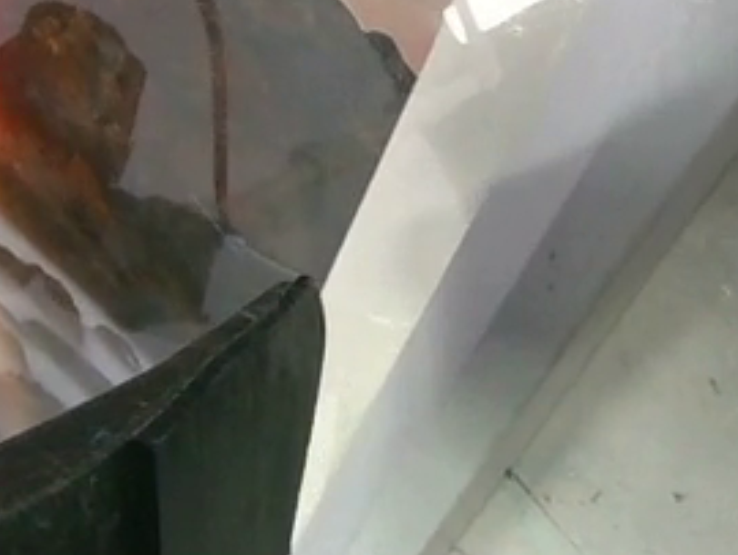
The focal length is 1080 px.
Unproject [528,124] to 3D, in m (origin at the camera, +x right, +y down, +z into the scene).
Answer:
(0.024, -0.023, 0.157)

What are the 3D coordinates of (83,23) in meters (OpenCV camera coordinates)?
(-0.054, -0.049, 0.215)

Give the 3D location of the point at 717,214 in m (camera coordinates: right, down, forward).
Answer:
(0.048, -0.008, 0.144)

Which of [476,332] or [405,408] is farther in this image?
[405,408]

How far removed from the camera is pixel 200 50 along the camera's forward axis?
0.197 metres

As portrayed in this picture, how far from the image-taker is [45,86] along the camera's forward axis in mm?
233

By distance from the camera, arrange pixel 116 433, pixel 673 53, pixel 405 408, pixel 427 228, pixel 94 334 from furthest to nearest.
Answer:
pixel 94 334, pixel 405 408, pixel 427 228, pixel 673 53, pixel 116 433

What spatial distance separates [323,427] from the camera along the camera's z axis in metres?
0.221

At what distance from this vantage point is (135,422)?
103mm

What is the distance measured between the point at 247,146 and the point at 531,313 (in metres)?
0.063

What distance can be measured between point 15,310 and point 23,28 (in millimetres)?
81

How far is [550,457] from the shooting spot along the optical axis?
187mm

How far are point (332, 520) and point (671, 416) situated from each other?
0.296 ft

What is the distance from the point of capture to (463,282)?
180mm

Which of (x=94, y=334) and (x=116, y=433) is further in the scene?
(x=94, y=334)

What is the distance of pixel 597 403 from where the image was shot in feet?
0.572

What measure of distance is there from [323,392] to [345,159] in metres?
0.052

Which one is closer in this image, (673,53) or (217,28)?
(673,53)

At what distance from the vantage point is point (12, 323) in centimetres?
28.7

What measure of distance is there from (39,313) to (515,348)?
0.462 ft

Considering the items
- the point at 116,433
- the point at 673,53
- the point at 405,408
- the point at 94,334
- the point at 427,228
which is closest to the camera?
the point at 116,433

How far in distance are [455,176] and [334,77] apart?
27 millimetres

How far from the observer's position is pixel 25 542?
7.9 centimetres
